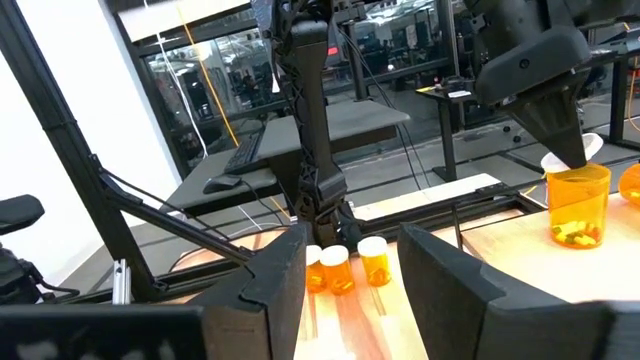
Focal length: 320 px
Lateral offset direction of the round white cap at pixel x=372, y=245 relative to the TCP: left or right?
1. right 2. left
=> 1. right
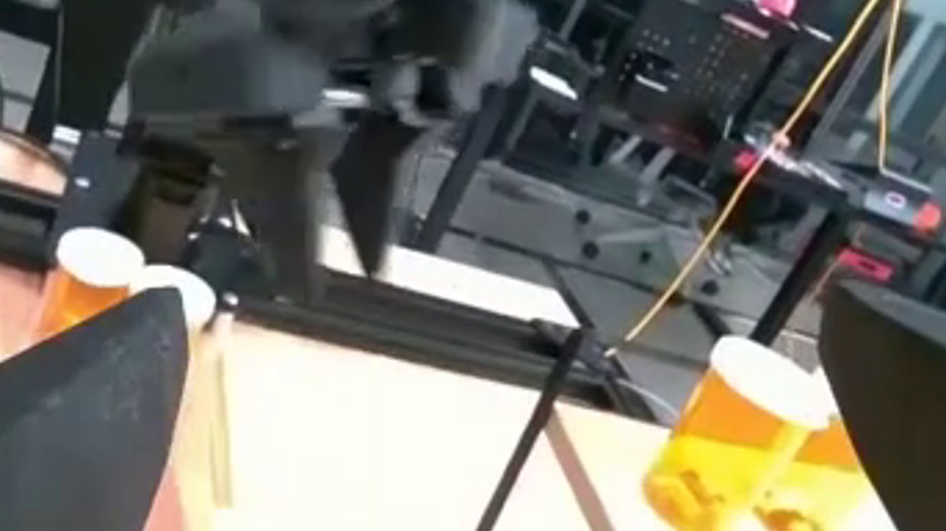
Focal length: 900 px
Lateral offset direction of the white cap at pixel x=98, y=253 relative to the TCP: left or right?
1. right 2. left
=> 2. left
